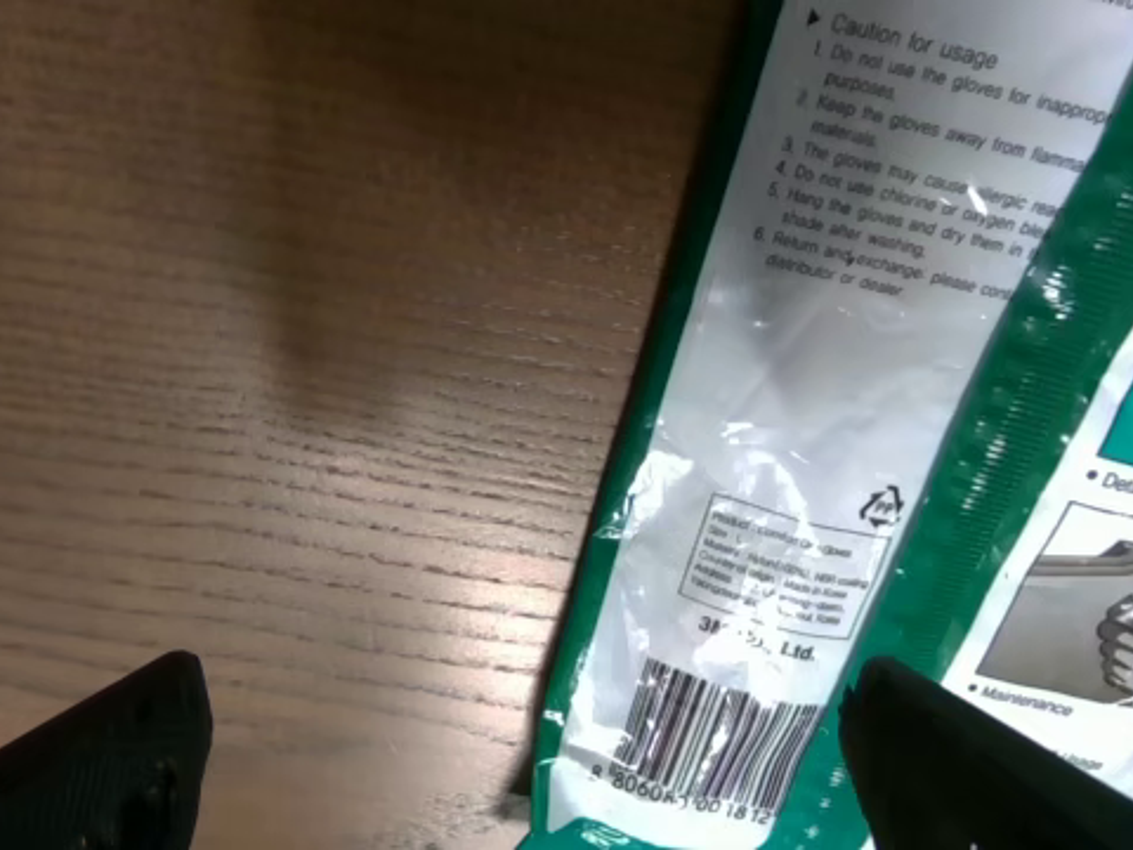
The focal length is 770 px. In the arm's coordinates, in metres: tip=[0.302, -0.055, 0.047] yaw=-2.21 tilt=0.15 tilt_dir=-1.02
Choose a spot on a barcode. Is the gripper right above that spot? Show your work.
Barcode: pixel (714, 744)
Going straight down, the gripper lands at: (501, 506)
Error right in the image ≈ 0.043 m
Error up in the image ≈ -0.050 m
Image right, in the arm's axes = (cos(yaw), sin(yaw)) = (cos(-2.21), sin(-2.21)) = (-0.597, -0.803)
Image up, in the arm's axes = (-sin(yaw), cos(yaw)) = (0.803, -0.597)
Move = error right · image right + error up · image up = 0.043 · (-0.597, -0.803) + (-0.050) · (0.803, -0.597) = (-0.066, -0.005) m
New position = tip + move = (0.302, -0.055) + (-0.066, -0.005) = (0.236, -0.060) m
Distance to move = √((-0.066)² + (-0.005)²) = 0.066 m
Lined up (within 0.02 m)? 0.066 ≥ 0.02, so no
